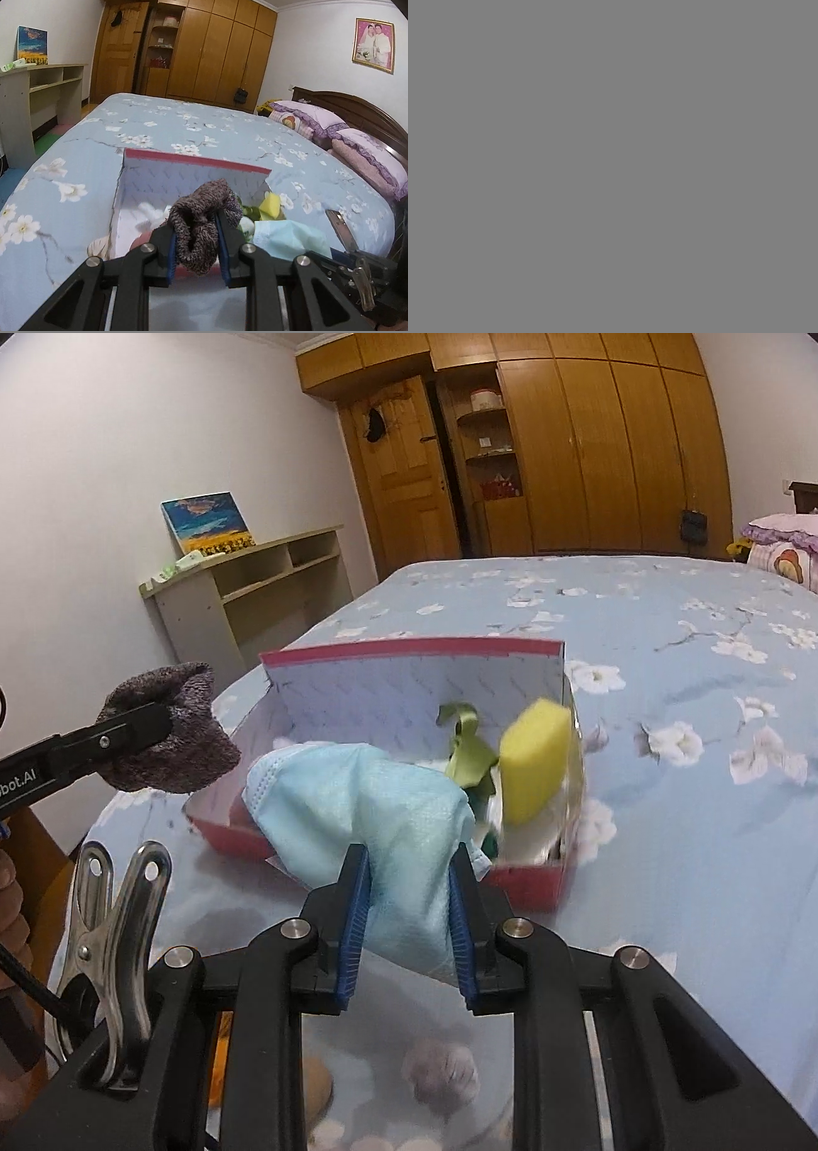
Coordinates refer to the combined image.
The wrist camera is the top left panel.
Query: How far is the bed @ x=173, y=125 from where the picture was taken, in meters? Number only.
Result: 0.738
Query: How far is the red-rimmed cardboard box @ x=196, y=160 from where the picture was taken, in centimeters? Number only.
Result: 30.3
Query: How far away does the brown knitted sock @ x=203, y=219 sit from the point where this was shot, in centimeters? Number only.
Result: 10.5
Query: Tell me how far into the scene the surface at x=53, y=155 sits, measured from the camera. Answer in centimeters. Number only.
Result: 34.1
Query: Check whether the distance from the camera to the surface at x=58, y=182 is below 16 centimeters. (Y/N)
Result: N
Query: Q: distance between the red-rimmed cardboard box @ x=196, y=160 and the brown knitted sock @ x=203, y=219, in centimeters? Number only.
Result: 20.2
